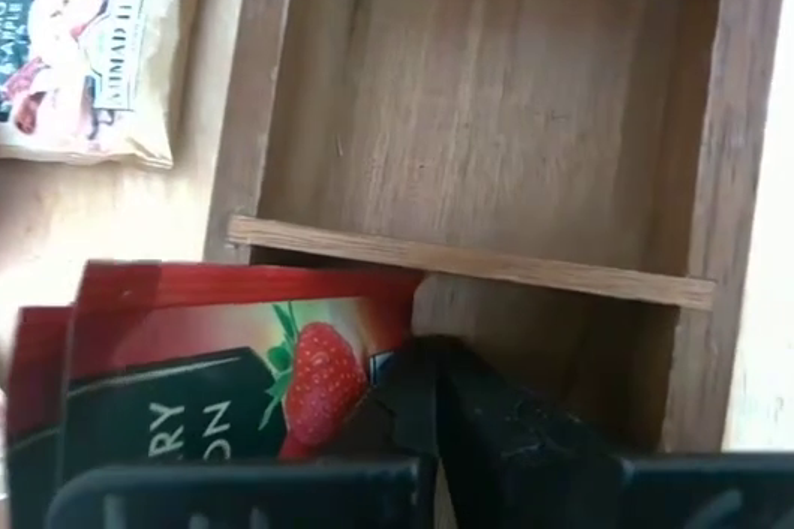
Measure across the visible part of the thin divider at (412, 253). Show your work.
Physical size ≈ 8.6 cm
Edge pixels: (227, 227), (713, 296)
Apparent size = √((713 - 227)² + (296 - 227)²) = 491 px
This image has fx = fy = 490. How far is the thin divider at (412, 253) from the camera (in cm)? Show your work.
Depth = focal length × physical size / apparent size = 490 × 8.6 / 491 = 8.6 cm
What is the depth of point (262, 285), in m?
0.069
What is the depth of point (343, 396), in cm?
8.3
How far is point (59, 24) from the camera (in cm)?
12.3
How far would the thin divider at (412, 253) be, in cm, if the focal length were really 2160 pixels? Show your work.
Depth = focal length × physical size / apparent size = 2160 × 8.6 / 491 = 37.8 cm
